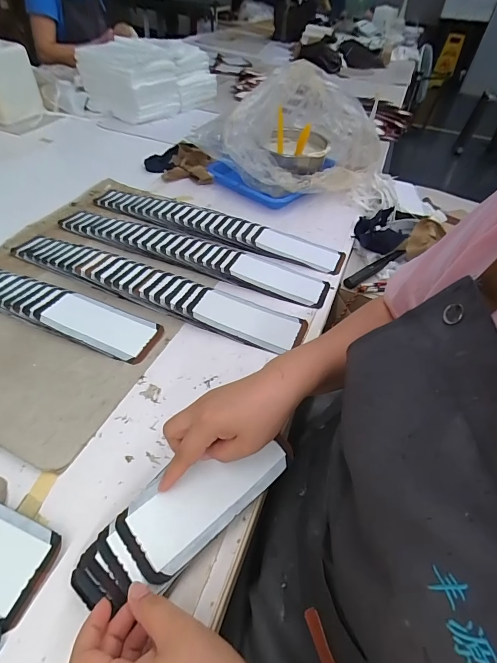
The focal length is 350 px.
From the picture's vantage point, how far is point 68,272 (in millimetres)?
547

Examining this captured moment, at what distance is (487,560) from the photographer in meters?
0.17

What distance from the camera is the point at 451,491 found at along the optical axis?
19.2cm

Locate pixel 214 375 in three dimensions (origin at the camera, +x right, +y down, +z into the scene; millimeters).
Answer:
(-42, 55, 444)

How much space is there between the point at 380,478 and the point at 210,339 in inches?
12.09

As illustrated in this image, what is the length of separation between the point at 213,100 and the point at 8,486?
1.31 meters

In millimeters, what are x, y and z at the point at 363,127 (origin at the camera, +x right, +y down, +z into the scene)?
(254, -451, 785)

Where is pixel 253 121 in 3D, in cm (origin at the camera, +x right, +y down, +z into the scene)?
(1.1, -43.8, 74.0)

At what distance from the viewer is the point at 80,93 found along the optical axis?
1.05m

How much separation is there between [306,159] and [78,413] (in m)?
0.66

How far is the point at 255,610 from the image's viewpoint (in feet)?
1.25

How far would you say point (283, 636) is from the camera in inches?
13.88

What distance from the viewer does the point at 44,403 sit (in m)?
0.40

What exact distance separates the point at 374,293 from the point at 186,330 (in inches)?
12.90

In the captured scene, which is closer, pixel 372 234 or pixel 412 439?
pixel 412 439

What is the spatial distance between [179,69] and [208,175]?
614mm

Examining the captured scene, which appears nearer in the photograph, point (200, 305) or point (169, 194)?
point (200, 305)

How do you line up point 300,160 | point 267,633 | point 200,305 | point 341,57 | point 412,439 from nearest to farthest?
1. point 412,439
2. point 267,633
3. point 200,305
4. point 300,160
5. point 341,57

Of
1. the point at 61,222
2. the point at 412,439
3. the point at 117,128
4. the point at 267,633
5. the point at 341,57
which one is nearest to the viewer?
the point at 412,439

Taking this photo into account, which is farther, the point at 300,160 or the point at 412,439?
the point at 300,160

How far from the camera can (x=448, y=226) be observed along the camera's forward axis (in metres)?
0.79

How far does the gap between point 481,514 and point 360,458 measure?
7.5 centimetres

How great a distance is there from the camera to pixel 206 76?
1220 millimetres
